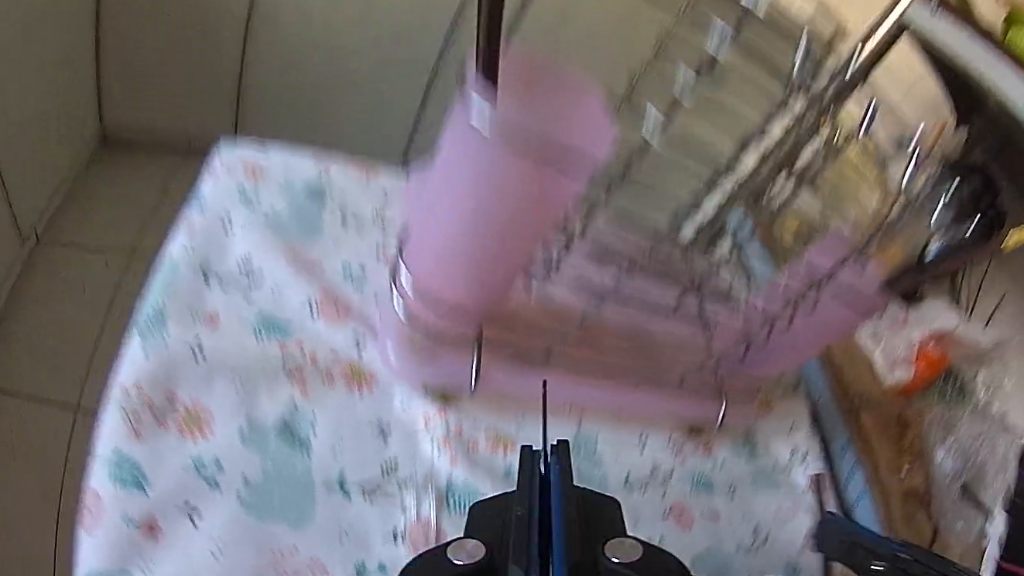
To pick up the tall pink utensil cup at [509, 168], how wide is it across in inches? Round it. Write numbers in words. -> two inches
Distance of the floral cloth at [255, 461] from the lens in inches? Round it. Write numbers in words. -> eight inches
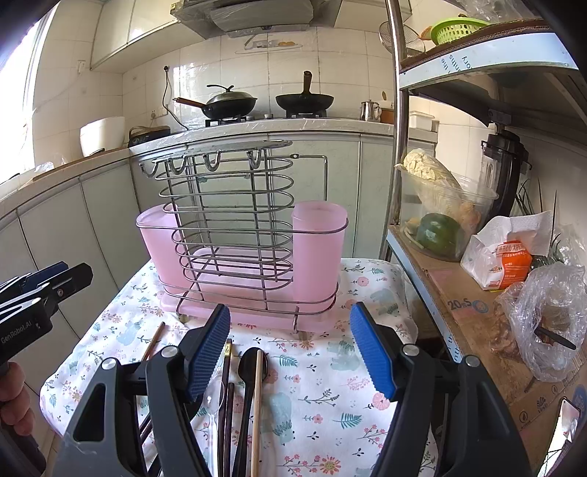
Distance of the tall pink utensil cup at [316, 252] from the lens in inches? Round it. Write numbers in words. -> nine inches
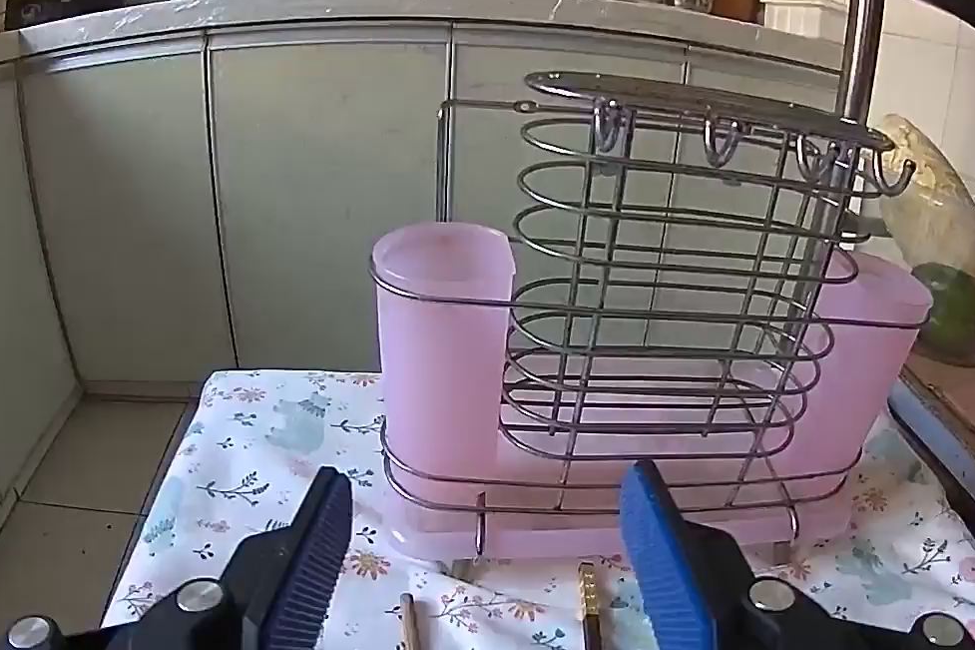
Distance of the tall pink utensil cup at [442, 351] from the lens in inches? Round it. Write numbers in words. -> ten inches
